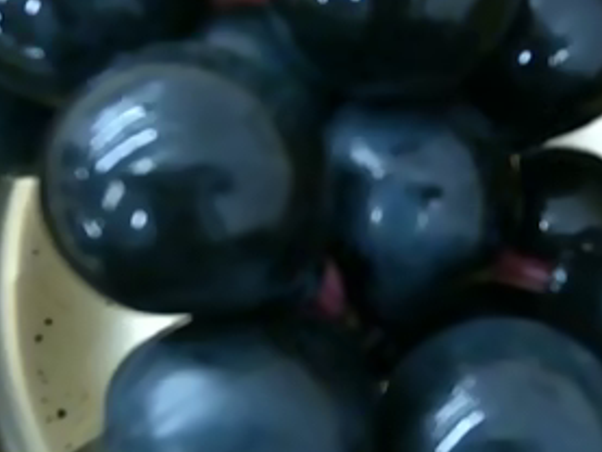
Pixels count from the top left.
### How far off is point <3, 444> from point <22, 316> in inches? Reply in plain English.
The direct distance between point <22, 316> and point <3, 444> works out to 0.8 in.

### Report the depth value at point <1, 413>. (Unit: inches) Reply in plain English.
The depth of point <1, 413> is 5.8 in.

### How far does point <68, 409> sit from point <120, 340> in inches? Reply in plain English.
Measured point to point, point <120, 340> and point <68, 409> are 0.6 in apart.

### Give the depth of point <120, 340> relative to the camera. (Unit: inches) Reply in plain English.
In camera coordinates, point <120, 340> has a depth of 5.7 in.

### Estimate the distance from the camera to point <57, 303>. (Unit: inches) Reply in plain English.
The camera is separated from point <57, 303> by 5.8 in.

### Point <68, 409>: less than 3 in from camera?
no

